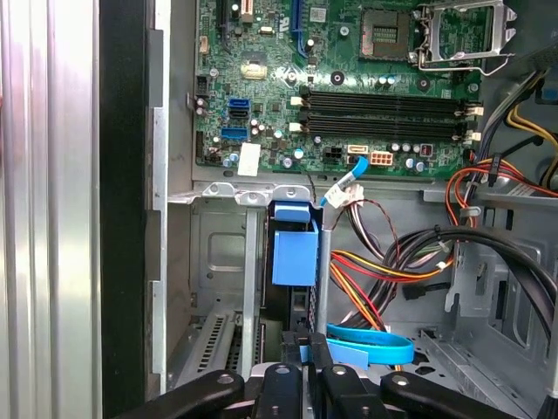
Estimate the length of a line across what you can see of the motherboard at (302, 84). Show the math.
Physical span ~ 24.1 cm
Endpoints: (195, 80), (478, 91)
Apparent span = sqrt((478 - 195)**2 + (91 - 80)**2) = 283 px
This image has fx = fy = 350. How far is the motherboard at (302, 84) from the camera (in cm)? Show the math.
Depth = focal length * physical span / apparent span = 350 * 24.1 / 283 = 29.8 cm
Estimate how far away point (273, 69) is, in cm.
29.0
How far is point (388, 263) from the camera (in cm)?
27.3
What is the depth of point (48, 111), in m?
0.308
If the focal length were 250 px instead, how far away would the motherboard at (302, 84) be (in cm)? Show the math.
Depth = focal length * physical span / apparent span = 250 * 24.1 / 283 = 21.3 cm
